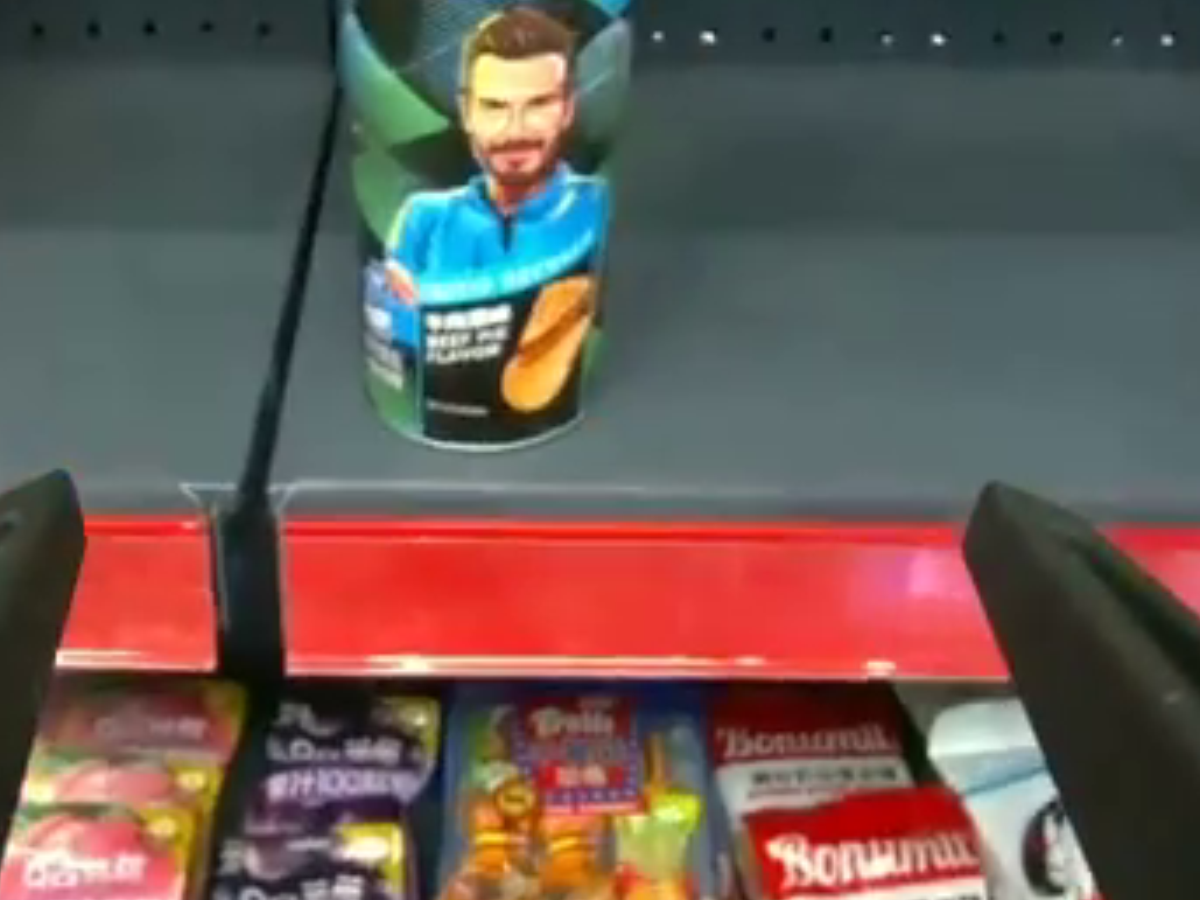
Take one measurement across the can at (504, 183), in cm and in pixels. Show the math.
Actual span ≈ 5.8 cm
Opposite edges: (355, 183), (610, 183)
Span in the image = 610 - 355 = 255 px
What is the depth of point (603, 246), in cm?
27.6
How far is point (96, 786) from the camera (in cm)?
66.2
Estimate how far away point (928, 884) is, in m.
0.61
